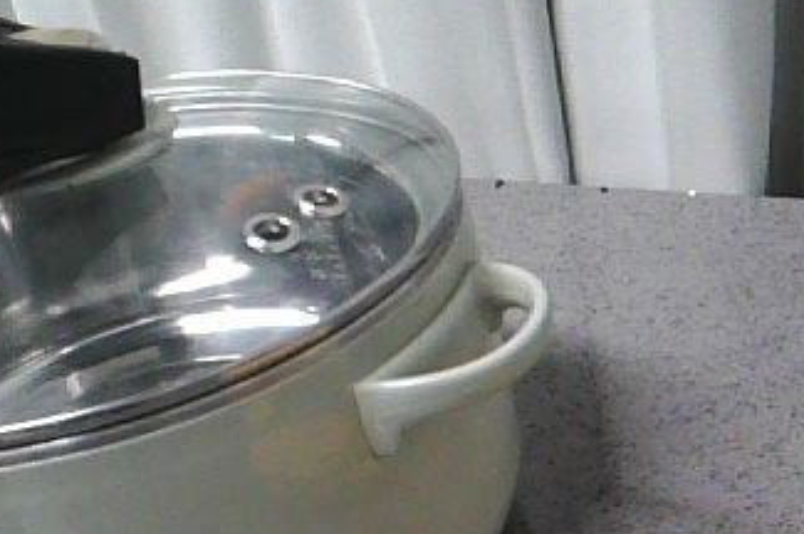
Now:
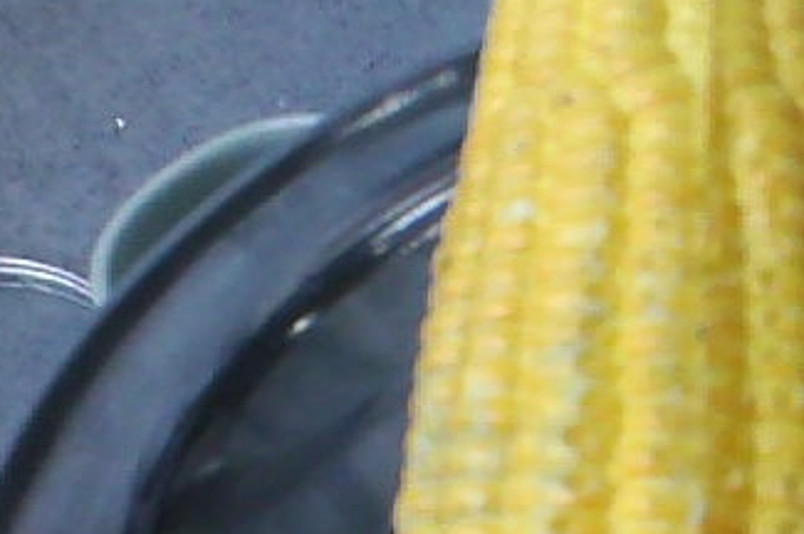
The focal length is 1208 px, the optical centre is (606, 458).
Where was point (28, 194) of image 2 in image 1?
out of view
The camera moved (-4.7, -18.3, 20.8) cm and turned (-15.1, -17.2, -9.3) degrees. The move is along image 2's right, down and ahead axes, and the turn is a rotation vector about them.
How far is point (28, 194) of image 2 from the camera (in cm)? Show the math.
In image 1: out of view, so can't triangulate
Depth by eye ≈ 46.9 cm
